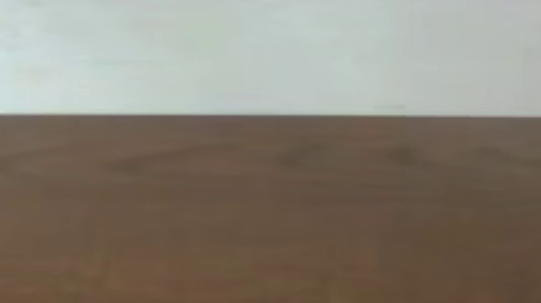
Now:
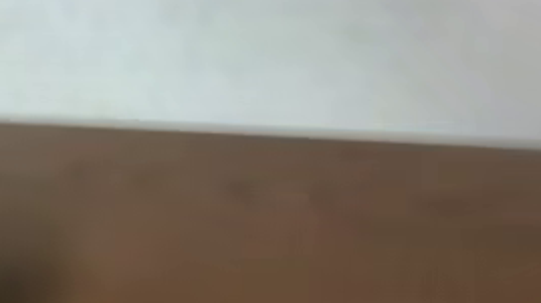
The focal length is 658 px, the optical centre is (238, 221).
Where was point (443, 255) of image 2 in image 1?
[131, 202]
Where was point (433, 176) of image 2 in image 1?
[125, 136]
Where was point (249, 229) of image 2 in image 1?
out of view
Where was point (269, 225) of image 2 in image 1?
out of view
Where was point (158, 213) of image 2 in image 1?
out of view
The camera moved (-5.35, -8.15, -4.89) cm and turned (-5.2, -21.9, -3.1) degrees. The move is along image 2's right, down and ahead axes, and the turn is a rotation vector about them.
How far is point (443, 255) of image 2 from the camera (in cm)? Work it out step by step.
Same point in image 1: (131, 202)
Lens distortion: small
With the camera's turn undone = (131, 202) rotated by (5.2, 21.9, 3.1) degrees = (389, 142)
Shift in y = 142 - 255 = -113 px
Pixels from centre = 142 - 221 = -79 px
Depth = (focal length * move down - pixels from centre * move ahead) / shift = (658 * (-8.15) - (-79) * (-4.89)) / (-113) = (-5362.7 - 386.31) / (-113) = -5749.01 / (-113) = 50.9 cm
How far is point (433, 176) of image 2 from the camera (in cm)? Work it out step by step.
Same point in image 1: (125, 136)
Lens distortion: small
With the camera's turn undone = (125, 136) rotated by (5.2, 21.9, 3.1) degrees = (387, 73)
Shift in y = 73 - 176 = -103 px
Pixels from centre = 73 - 221 = -148 px
Depth = (focal length * move down - pixels from centre * move ahead) / shift = (658 * (-8.15) - (-148) * (-4.89)) / (-103) = (-5362.7 - 723.72) / (-103) = -6086.42 / (-103) = 59.1 cm
